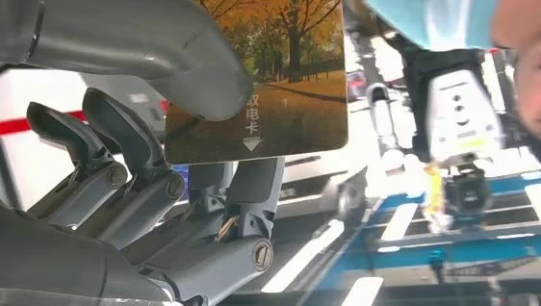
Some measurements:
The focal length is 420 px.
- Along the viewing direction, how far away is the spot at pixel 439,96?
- Maybe 1.912 metres.
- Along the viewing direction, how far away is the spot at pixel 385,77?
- Maybe 2.024 metres.
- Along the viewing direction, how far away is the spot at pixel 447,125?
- Maybe 1.925 metres.
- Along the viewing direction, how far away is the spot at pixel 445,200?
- Maybe 2.036 metres.
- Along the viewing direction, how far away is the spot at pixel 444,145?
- Maybe 1.940 metres.
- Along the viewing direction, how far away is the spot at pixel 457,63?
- Maybe 1.920 metres.
